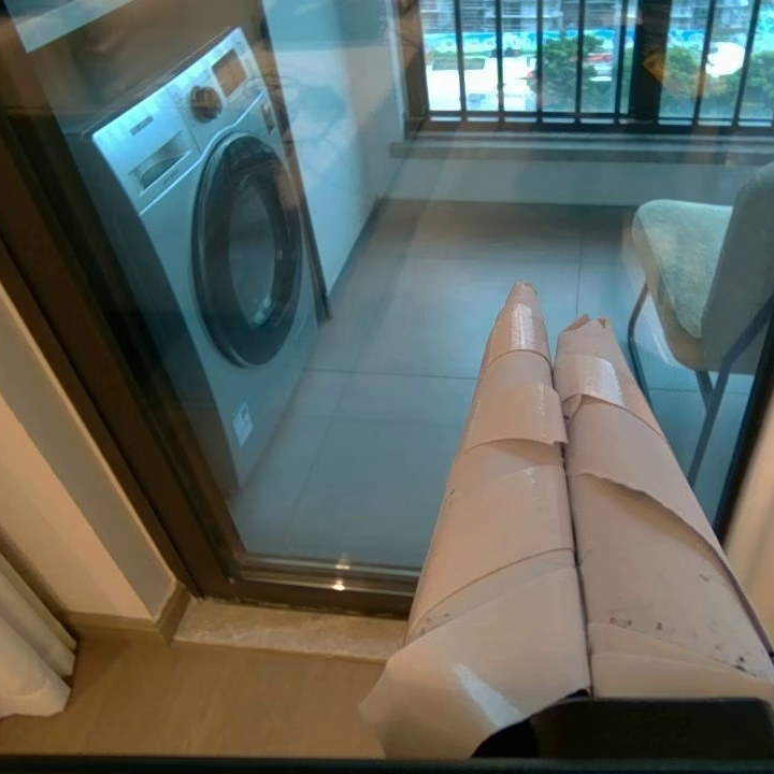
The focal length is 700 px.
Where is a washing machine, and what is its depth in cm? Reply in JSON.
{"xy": [190, 186], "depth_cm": 79.3}
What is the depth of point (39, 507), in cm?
101.9
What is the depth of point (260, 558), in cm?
128.7
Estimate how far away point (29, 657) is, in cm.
111.4
